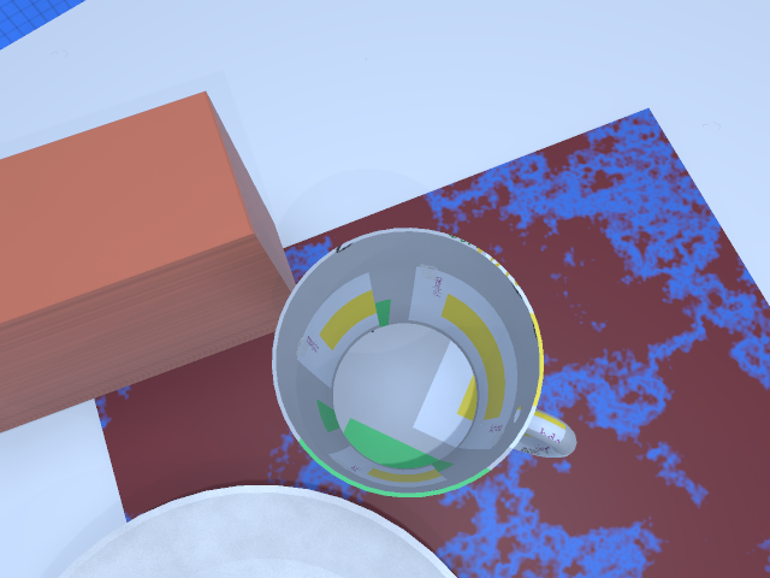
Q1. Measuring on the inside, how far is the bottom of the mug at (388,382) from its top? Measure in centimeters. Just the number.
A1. 11.7

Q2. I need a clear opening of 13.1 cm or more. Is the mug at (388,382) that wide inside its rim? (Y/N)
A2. N.

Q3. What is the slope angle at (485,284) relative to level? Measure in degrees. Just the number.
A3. 89

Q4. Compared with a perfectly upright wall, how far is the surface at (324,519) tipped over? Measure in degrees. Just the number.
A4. 56

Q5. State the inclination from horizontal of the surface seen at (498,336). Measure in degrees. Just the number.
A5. 87

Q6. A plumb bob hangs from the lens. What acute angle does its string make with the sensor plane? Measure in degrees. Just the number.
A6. 74

